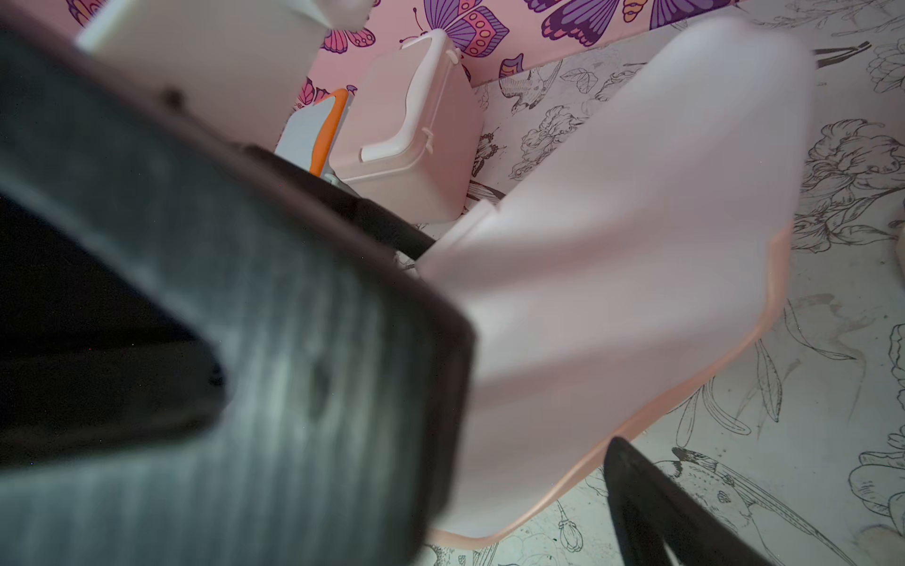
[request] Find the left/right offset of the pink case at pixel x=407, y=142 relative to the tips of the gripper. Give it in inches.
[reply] 1.9in to the left
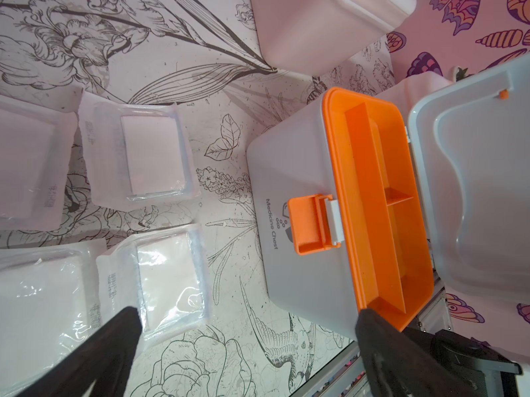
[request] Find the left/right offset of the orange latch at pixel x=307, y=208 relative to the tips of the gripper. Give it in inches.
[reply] 2.0in to the right
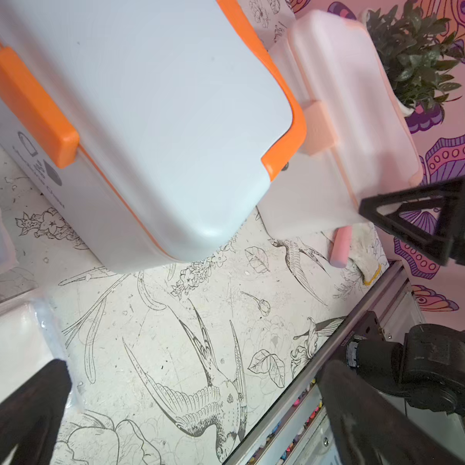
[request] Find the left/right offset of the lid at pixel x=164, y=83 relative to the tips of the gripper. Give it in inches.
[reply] 0.7in to the left
